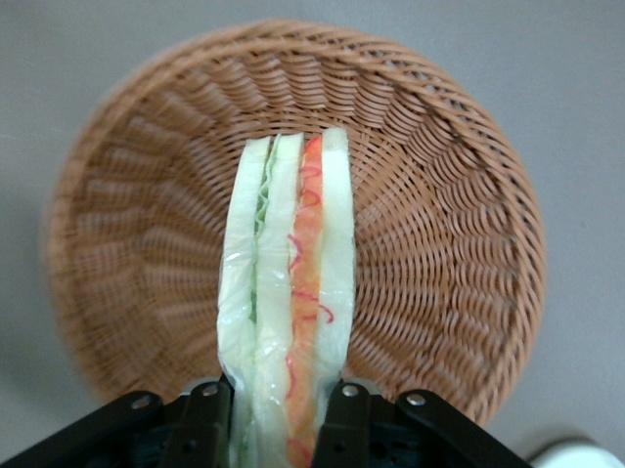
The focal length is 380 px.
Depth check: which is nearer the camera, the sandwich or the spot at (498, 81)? The sandwich
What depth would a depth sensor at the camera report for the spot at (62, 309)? About 235 mm
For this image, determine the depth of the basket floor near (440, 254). About 255 mm
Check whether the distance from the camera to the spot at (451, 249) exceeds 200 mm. Yes
